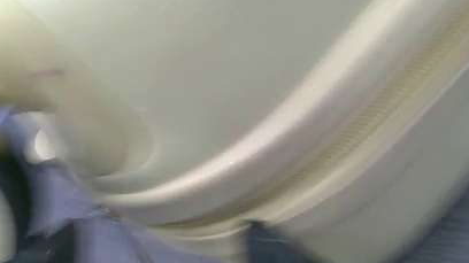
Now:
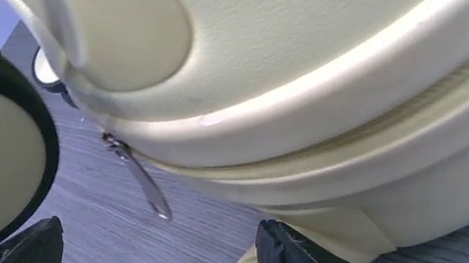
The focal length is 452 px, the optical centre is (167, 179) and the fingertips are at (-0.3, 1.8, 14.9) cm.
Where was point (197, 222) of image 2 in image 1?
out of view
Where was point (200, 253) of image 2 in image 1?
out of view
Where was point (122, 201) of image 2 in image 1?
out of view
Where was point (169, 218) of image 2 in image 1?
out of view
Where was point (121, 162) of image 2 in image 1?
[111, 228]
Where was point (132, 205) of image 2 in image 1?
out of view
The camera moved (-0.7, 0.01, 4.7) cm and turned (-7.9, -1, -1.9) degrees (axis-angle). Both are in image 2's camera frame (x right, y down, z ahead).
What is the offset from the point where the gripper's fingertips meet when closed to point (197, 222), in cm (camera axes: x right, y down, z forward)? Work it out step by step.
In image 1: out of view, so can't triangulate
Depth ≈ 26.2 cm
Right of the camera = (x − centre x) × depth ÷ focal length = (197 − 167) × 26.2 ÷ 452 = 1.7 cm
Down from the camera = (y − centre y) × depth ÷ focal length = (222 − 179) × 26.2 ÷ 452 = 2.5 cm
Offset = (right, down, depth) − fingertips = (1.7, 2.5, 26.2) − (-0.3, 1.8, 14.9) = (2.0, 0.7, 11.3) cm
Would closing now pinch that exact spot? no
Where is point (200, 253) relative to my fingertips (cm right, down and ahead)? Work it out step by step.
In image 1: out of view, so can't triangulate
Depth ≈ 25.0 cm
Right of the camera = (x − centre x) × depth ÷ focal length = (200 − 167) × 25.0 ÷ 452 = 1.8 cm
Down from the camera = (y − centre y) × depth ÷ focal length = (253 − 179) × 25.0 ÷ 452 = 4.1 cm
Offset = (right, down, depth) − fingertips = (1.8, 4.1, 25.0) − (-0.3, 1.8, 14.9) = (2.1, 2.3, 10.1) cm
Would closing now pinch that exact spot? no
